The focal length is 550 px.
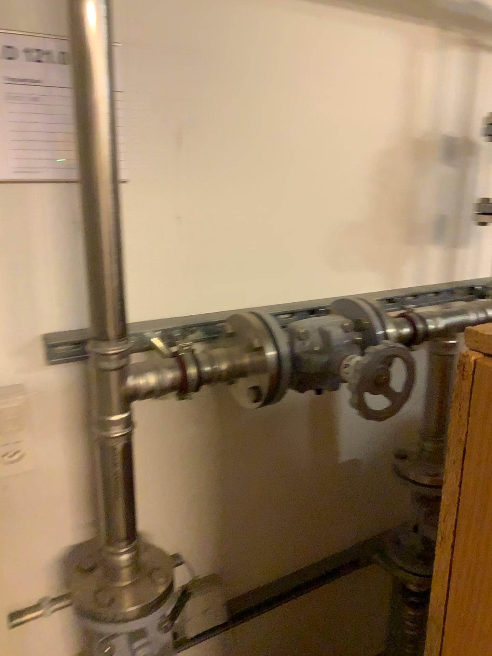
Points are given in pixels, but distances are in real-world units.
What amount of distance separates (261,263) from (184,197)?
8.5 inches

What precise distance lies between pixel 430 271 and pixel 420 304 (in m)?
0.26

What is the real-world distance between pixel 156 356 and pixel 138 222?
0.26 metres

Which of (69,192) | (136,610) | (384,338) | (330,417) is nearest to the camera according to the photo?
(136,610)

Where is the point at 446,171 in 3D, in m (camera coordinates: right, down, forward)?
(0.48, -0.36, 1.31)

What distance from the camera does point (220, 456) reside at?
1.17m

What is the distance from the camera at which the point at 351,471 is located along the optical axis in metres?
1.39

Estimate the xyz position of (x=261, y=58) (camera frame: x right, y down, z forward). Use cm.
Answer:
(3, -49, 101)

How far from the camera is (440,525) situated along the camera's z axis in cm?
40

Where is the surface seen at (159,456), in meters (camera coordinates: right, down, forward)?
(-0.17, 0.27, 1.10)

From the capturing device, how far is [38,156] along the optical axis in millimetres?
850

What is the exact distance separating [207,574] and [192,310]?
0.61m

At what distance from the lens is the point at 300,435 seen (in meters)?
1.27

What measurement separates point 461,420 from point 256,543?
104 cm

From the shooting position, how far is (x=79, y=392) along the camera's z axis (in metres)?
0.98

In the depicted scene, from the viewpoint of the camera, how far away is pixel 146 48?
2.94 ft

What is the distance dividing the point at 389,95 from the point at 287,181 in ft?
1.03

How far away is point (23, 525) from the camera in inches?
38.4

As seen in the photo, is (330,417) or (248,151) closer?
(248,151)

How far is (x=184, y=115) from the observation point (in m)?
0.96

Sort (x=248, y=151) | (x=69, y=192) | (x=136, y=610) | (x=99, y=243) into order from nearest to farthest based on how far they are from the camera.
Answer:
(x=99, y=243) → (x=136, y=610) → (x=69, y=192) → (x=248, y=151)

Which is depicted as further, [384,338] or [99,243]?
[384,338]
